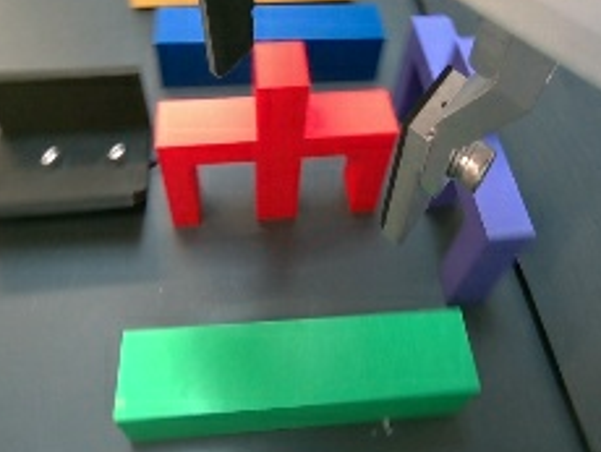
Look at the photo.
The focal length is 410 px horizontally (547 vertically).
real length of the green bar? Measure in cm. It's 19.6 cm long.
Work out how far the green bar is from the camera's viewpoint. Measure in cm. Roughly 22.3 cm.
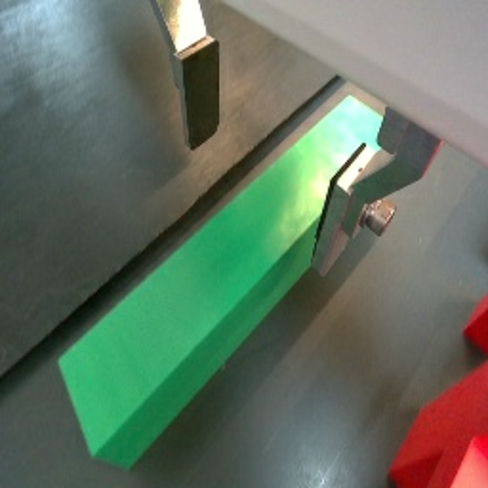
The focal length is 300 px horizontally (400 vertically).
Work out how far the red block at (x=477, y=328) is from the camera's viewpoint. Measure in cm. Roughly 15.2 cm.
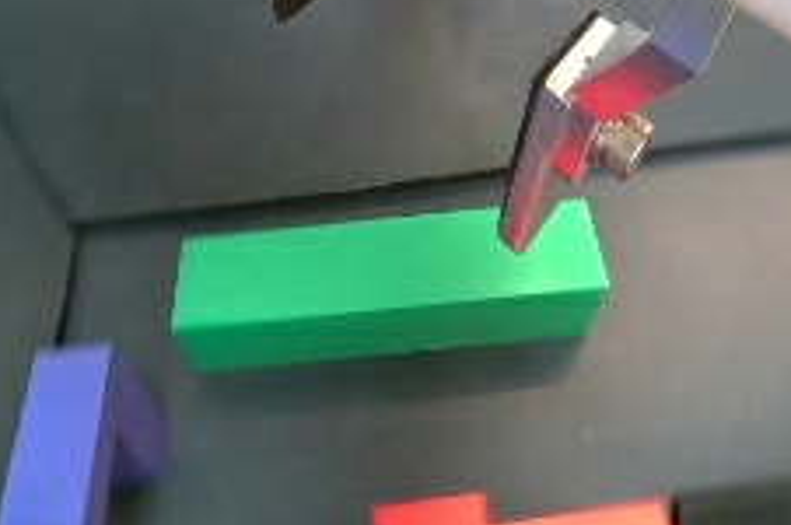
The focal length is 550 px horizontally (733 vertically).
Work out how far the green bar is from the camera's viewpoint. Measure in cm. Roughly 25.3 cm.
